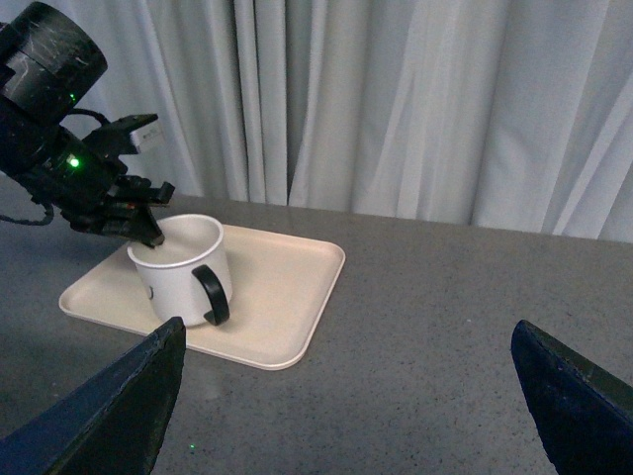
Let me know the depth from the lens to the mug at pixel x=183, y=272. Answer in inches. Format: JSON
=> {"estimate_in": 14.4}
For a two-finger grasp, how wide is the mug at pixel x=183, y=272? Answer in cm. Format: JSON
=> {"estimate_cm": 8.6}
